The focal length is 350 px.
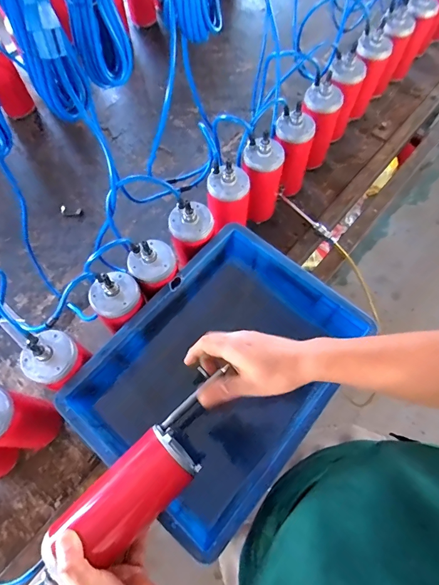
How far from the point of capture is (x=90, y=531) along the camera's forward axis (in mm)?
392

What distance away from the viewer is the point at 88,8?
399 mm

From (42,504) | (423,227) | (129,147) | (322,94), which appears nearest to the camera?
(42,504)

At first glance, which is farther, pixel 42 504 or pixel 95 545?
pixel 42 504

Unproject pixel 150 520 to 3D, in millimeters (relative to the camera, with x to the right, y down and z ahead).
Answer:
(-87, 288, 436)

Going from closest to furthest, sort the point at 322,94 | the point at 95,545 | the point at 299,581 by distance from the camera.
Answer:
the point at 299,581
the point at 95,545
the point at 322,94

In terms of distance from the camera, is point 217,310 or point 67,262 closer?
point 217,310

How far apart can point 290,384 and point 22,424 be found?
0.378 m

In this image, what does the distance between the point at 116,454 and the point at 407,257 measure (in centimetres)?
151.5

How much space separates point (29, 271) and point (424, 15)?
104.3cm

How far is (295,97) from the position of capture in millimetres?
911

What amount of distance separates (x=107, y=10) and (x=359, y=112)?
66.1 cm

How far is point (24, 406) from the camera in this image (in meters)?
0.493

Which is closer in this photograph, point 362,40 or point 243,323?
point 243,323

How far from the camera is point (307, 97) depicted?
0.696 metres

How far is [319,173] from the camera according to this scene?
0.811 m

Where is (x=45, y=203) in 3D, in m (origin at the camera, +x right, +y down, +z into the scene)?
(-0.383, -0.196, 0.768)

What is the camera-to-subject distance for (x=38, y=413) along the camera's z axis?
1.705ft

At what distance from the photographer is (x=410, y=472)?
0.311 m

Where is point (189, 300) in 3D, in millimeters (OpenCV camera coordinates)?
(-54, 15, 633)

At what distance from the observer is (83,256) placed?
0.737 m

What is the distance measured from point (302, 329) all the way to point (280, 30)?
0.930m

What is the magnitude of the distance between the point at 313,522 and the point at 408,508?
0.310 ft
